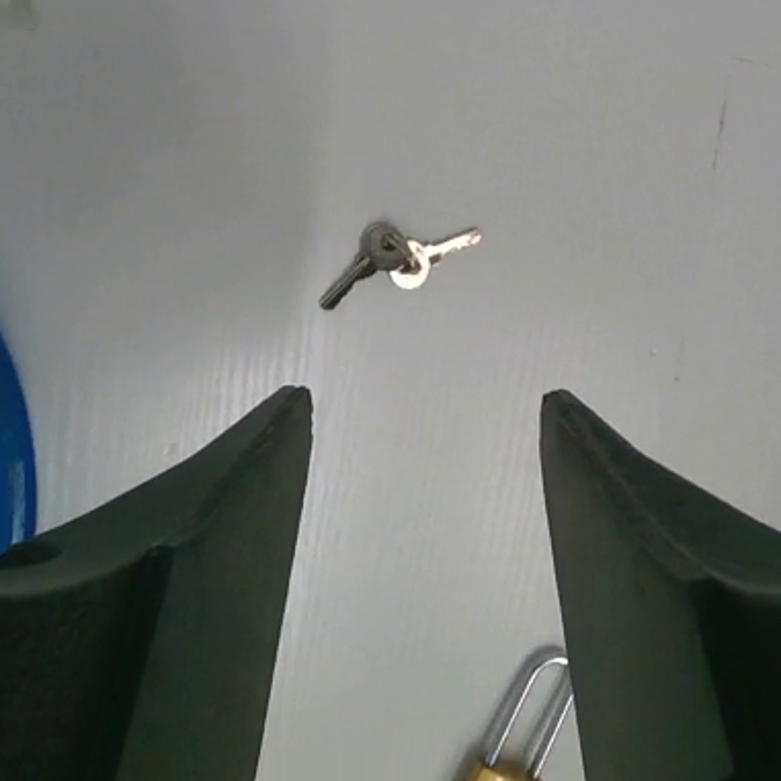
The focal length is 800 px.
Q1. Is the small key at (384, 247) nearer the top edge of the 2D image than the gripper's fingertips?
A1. Yes.

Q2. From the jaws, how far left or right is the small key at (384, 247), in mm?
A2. 14 millimeters to the left to line up with the small key at (384, 247).

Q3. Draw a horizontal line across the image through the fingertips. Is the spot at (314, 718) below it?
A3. Yes.

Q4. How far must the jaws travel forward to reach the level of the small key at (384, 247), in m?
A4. The small key at (384, 247): 0.096 meters.

